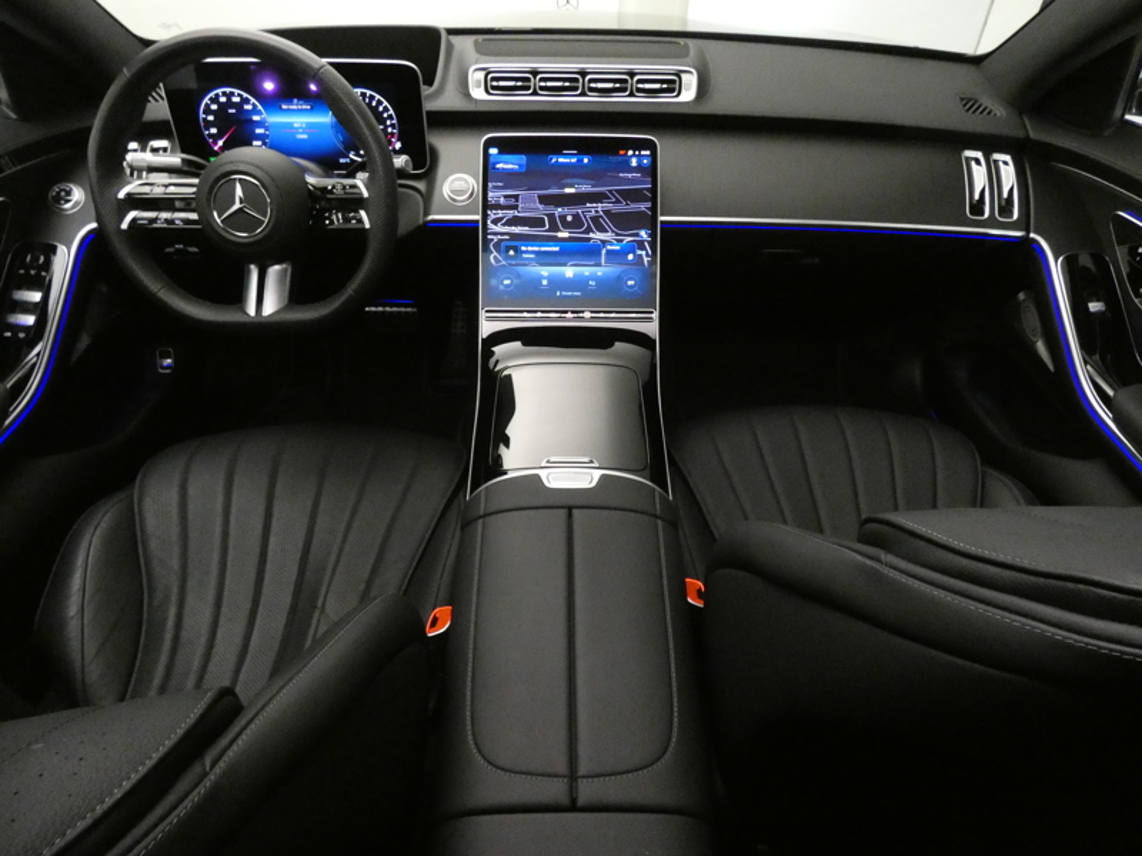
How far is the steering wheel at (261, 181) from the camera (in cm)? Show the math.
Endpoints: (89, 179), (396, 179)
Real size ≈ 38.1 cm
Apparent size = 396 - 89 = 307 px
Focal length ≈ 660 px
Depth = focal length * real size / apparent size = 660 * 38.1 / 307 = 81.9 cm
